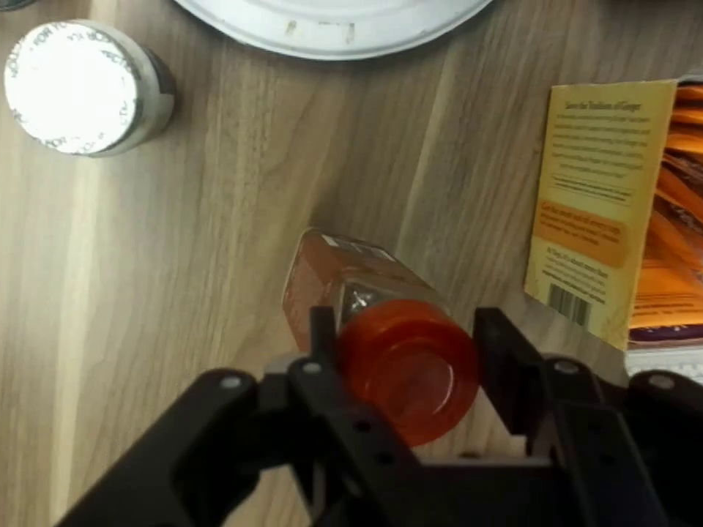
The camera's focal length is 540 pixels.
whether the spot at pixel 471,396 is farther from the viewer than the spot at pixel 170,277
No
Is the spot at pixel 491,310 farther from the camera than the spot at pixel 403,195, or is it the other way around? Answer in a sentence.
The more distant is the spot at pixel 403,195.
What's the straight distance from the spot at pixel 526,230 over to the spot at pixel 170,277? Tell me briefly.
Around 19.3 centimetres.
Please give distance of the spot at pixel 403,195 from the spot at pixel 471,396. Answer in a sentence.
I'd say 14.3 centimetres.
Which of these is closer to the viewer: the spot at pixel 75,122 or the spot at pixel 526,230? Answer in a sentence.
The spot at pixel 75,122 is in front.
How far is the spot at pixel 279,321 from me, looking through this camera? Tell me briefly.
Estimated at 28.8 centimetres.
